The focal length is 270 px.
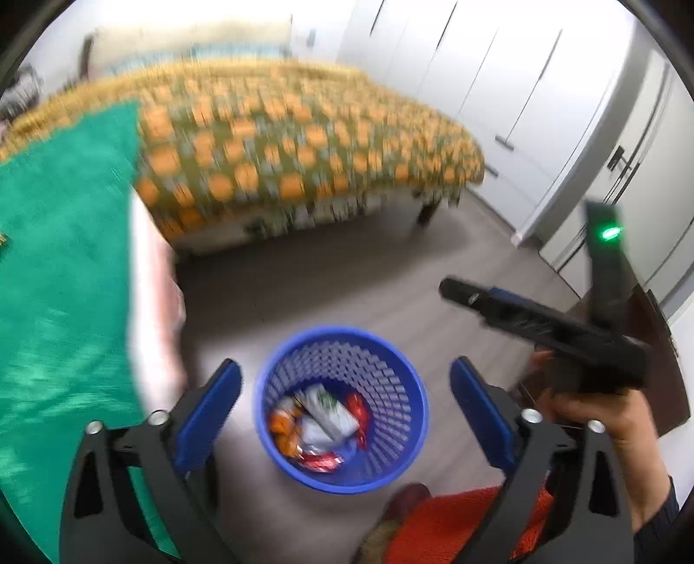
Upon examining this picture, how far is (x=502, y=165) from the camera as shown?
4.342ft

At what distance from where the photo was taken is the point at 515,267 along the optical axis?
126.4cm

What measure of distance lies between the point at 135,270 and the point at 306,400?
442 millimetres

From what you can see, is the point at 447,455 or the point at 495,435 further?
the point at 447,455

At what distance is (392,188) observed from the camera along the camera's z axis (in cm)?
63.4

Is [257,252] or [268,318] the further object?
[257,252]

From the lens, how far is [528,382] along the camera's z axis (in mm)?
653

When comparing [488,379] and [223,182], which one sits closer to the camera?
[223,182]

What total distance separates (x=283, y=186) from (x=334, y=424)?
462 mm

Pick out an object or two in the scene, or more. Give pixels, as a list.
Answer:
- blue mesh trash basket (391, 369)

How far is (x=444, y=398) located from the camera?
67.5cm

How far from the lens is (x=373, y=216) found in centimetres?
110.7

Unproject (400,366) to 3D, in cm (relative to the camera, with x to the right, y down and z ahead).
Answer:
(8.9, 12.4, 41.9)

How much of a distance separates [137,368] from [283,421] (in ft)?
1.30

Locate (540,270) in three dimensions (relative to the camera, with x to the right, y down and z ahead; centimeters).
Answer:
(123.6, -13.3, 136.5)

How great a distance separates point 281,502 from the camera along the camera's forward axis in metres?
0.42

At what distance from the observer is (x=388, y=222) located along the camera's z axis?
111.5 centimetres

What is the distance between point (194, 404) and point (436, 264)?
105.2cm
